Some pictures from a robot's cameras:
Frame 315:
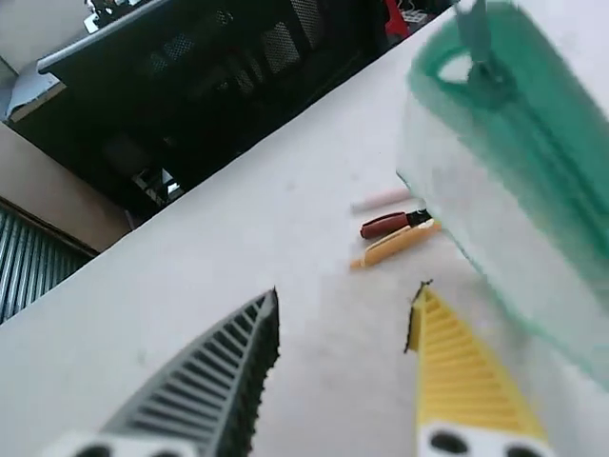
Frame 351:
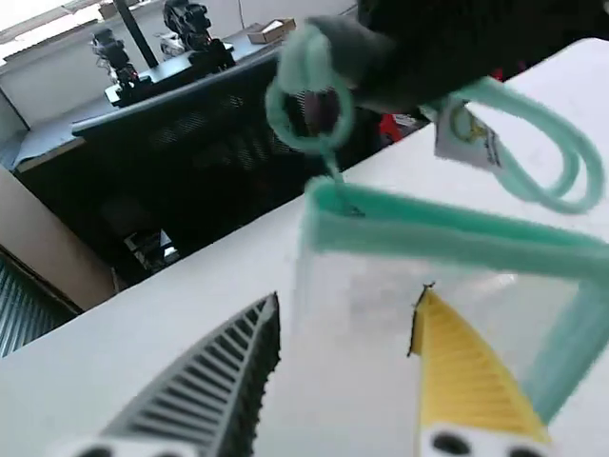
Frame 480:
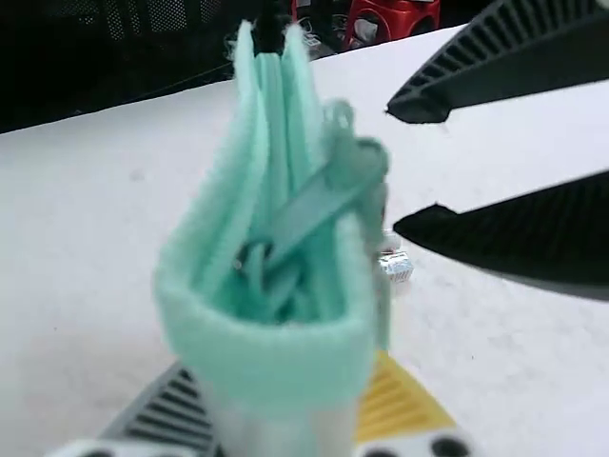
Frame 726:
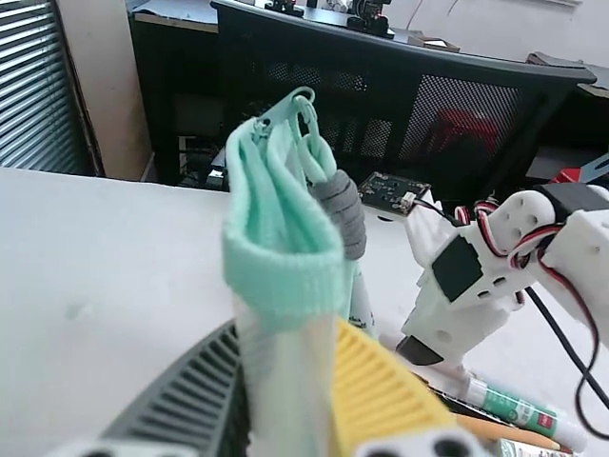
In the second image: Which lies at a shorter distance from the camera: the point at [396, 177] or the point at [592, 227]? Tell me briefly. Going with the point at [592, 227].
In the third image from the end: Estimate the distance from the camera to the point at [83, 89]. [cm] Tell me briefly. 179.3 centimetres.
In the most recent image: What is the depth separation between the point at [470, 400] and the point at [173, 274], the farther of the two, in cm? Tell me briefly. Looks like 10.2 centimetres.
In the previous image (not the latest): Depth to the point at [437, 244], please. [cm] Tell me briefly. The camera is 10.1 centimetres from the point at [437, 244].
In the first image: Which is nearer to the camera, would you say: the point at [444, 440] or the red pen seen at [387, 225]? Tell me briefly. It looks like the point at [444, 440] is nearer.
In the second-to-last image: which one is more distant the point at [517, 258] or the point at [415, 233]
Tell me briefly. I think the point at [415, 233].
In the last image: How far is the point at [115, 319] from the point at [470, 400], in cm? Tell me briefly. My estimate is 31.3 centimetres.
